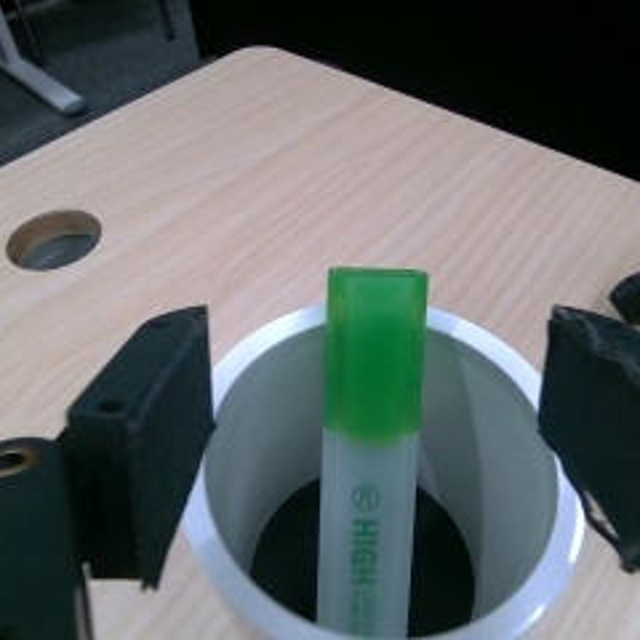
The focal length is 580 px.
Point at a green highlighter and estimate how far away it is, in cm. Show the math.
Position in the image: (374, 441)
Edge pixels: (323, 450), (416, 456)
Size in the image = sqrt((416 - 323)**2 + (456 - 450)**2) = 93 px
Real size ~ 2.3 cm
Depth = focal length * real size / size in the image = 580 * 2.3 / 93 = 14.3 cm
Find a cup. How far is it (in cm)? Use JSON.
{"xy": [484, 388], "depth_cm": 15.0}
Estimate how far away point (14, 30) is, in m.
1.985
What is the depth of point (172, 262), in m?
0.302
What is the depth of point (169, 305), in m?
0.281
